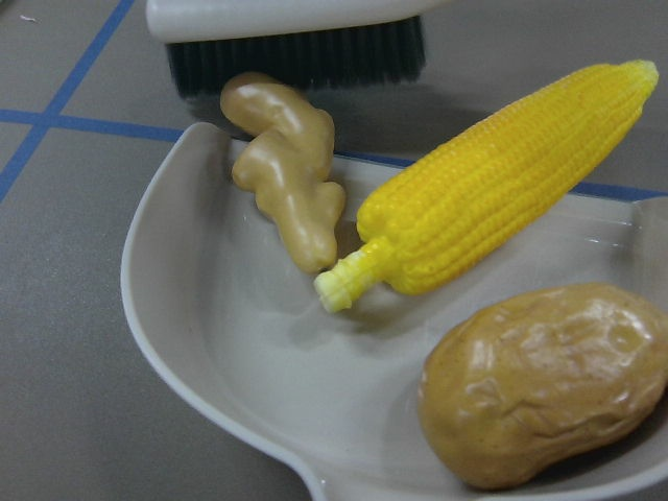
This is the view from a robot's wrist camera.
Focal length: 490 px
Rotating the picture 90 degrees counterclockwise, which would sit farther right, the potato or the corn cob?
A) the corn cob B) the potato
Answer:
B
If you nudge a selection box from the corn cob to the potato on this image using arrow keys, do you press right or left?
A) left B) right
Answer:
B
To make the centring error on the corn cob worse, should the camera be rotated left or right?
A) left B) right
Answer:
A
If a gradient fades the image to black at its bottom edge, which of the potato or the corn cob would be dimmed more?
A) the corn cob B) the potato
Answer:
B
